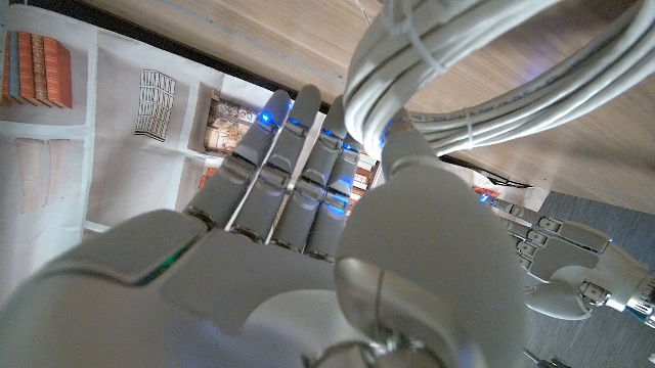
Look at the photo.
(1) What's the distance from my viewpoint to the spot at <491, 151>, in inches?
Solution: 18.9 in
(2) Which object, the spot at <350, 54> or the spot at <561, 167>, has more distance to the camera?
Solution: The spot at <561, 167>
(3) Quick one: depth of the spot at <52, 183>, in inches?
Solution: 17.9 in
